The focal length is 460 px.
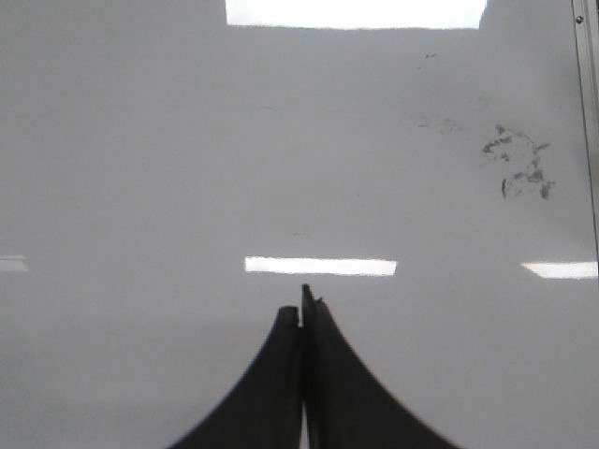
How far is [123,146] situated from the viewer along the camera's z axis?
0.352 meters

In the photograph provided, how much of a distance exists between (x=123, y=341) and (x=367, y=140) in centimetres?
23.3

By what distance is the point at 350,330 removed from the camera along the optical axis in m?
0.333

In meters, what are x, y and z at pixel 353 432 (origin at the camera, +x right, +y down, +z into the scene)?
(0.008, 0.030, 0.063)

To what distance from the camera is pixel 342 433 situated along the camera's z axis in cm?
6.3

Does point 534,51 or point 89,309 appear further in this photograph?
point 534,51

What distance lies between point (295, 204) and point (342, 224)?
0.125 feet

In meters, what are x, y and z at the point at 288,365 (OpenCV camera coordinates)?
(-0.001, 0.027, 0.084)

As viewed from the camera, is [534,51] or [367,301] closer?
[367,301]

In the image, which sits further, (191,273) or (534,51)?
(534,51)

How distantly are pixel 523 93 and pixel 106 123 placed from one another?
1.064ft

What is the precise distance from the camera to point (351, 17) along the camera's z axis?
14.51 inches

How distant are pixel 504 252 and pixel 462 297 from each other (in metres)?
0.047

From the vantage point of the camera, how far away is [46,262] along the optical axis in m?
0.339

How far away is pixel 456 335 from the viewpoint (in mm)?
333

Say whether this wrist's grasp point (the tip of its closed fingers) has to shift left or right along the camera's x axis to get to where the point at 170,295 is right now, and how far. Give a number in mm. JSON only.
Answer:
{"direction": "left", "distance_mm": 94}

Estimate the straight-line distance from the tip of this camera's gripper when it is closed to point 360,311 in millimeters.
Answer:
227

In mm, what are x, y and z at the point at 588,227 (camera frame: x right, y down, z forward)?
(218, 10, 348)

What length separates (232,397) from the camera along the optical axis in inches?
2.95

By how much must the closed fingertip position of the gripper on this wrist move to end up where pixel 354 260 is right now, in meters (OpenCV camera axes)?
(0.040, 0.003, 0.225)

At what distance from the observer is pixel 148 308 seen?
0.334 m

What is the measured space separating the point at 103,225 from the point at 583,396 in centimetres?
36.5

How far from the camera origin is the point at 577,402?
0.325 m

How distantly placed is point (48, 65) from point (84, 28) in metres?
0.040

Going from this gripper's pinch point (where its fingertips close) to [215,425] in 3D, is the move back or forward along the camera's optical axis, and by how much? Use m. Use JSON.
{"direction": "back", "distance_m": 0.050}
